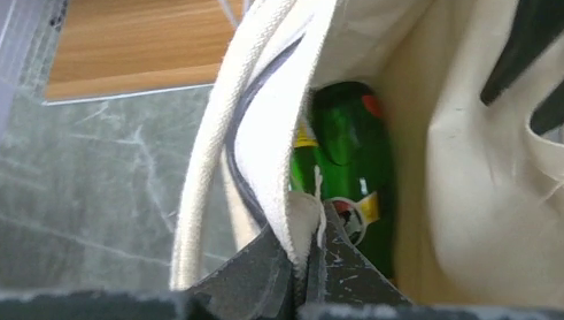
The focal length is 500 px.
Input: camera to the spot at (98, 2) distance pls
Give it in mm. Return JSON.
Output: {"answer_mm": 669}
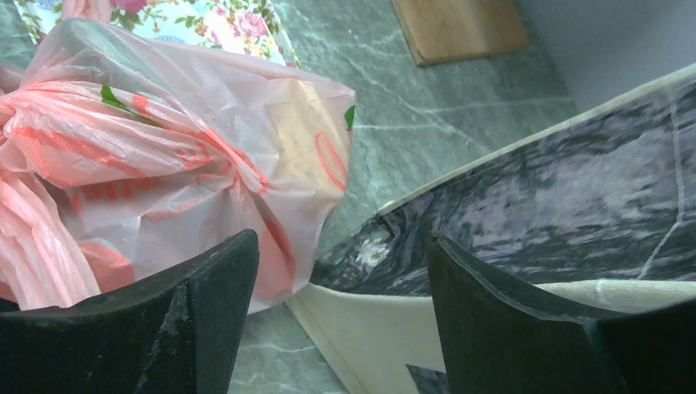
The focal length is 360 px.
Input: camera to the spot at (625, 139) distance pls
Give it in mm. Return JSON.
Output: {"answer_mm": 183}
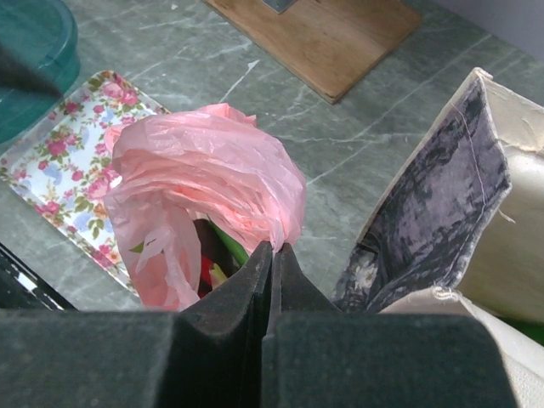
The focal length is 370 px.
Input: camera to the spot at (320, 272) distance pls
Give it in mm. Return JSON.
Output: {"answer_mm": 472}
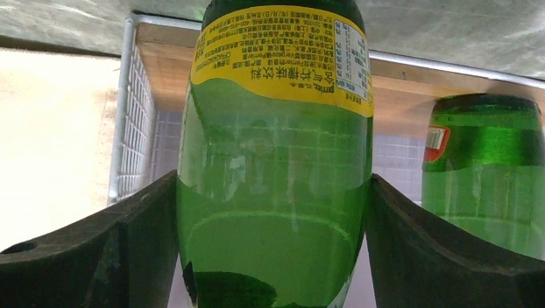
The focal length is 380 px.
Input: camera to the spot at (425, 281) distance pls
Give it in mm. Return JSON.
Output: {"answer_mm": 80}
